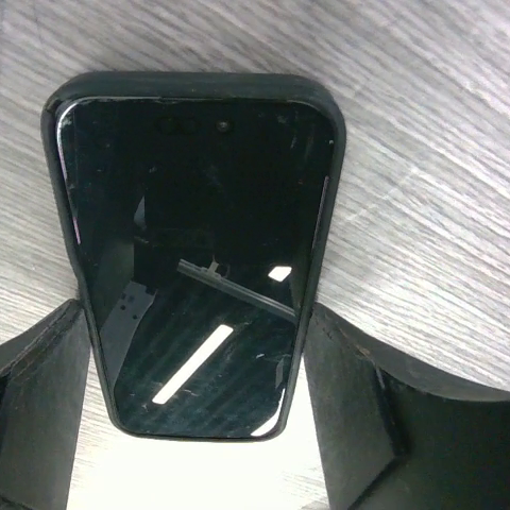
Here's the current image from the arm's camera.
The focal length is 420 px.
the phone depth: 11.0 cm
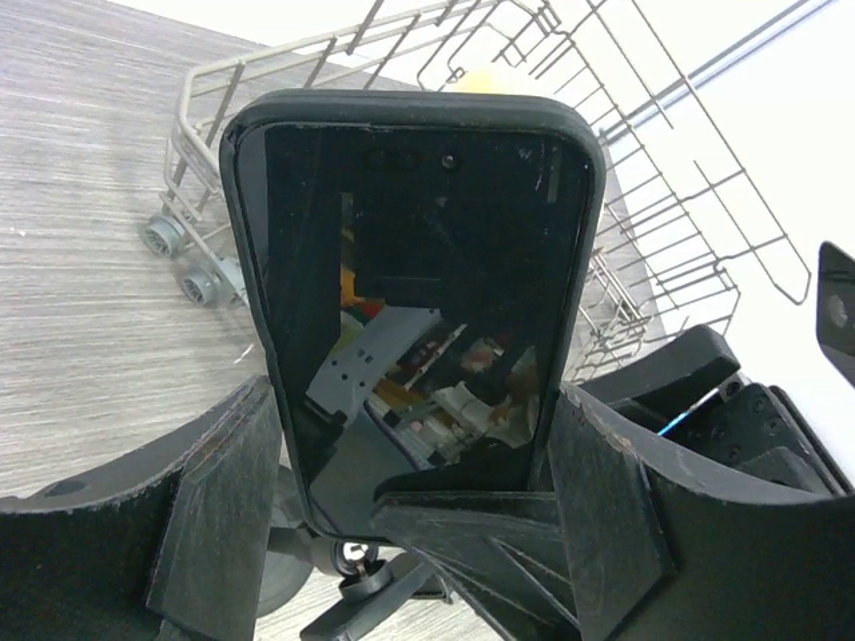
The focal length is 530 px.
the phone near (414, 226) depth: 10.8 cm
